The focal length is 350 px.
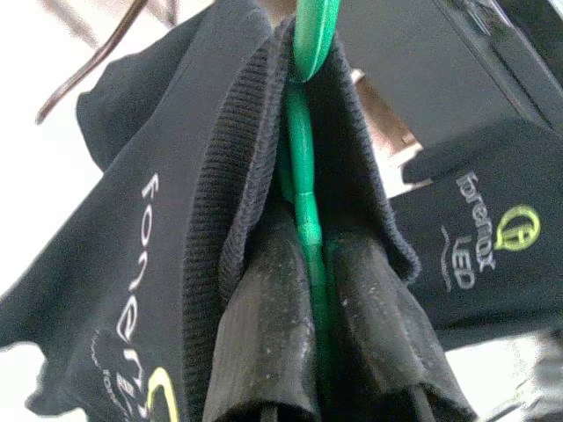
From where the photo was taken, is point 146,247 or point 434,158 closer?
point 146,247

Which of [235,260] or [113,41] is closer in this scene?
[235,260]

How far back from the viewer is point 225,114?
3.12 inches

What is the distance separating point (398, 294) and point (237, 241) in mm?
33

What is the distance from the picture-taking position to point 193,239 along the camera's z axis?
0.080 metres

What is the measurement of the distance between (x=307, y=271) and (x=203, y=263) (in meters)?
0.024

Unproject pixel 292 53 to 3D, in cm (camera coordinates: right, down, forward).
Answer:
(0.2, -3.1, 6.9)

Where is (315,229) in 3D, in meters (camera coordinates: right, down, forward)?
(0.008, 0.004, 0.076)

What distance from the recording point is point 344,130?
7.6 centimetres

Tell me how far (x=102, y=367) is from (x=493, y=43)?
115.9cm

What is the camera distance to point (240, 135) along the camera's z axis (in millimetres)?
79

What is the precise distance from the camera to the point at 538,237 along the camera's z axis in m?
0.569

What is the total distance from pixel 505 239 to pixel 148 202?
60.5 cm

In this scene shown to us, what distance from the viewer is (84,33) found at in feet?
3.035

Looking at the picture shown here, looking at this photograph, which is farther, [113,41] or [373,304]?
[113,41]

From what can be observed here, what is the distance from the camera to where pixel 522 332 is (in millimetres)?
565

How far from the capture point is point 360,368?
2.15 inches
